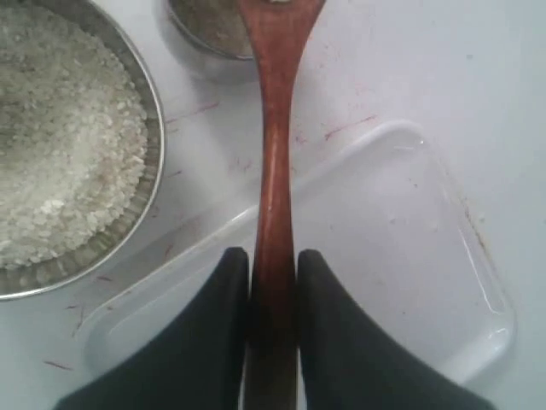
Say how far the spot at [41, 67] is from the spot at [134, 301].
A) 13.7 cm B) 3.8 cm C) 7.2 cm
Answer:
A
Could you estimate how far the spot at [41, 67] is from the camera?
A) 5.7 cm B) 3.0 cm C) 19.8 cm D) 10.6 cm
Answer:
C
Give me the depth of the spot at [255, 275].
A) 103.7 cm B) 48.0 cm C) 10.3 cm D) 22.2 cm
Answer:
C
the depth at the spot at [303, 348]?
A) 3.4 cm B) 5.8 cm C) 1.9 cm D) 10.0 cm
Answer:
D
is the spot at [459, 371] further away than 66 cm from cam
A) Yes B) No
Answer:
B
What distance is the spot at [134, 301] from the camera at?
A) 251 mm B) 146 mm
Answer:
A
